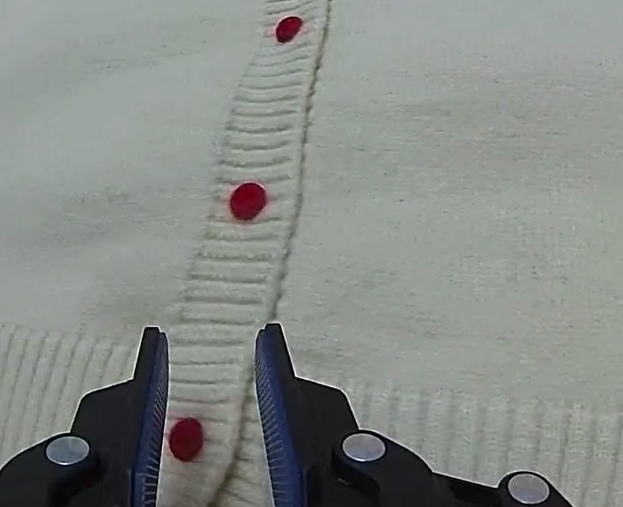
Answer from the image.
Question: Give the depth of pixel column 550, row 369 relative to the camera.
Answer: approx. 131 mm

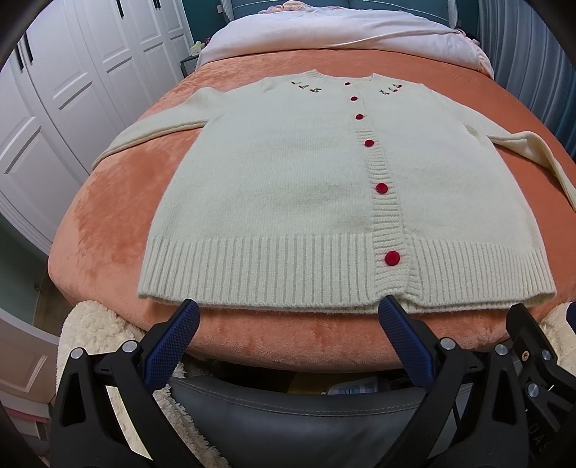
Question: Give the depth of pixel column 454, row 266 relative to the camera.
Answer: approx. 149 mm

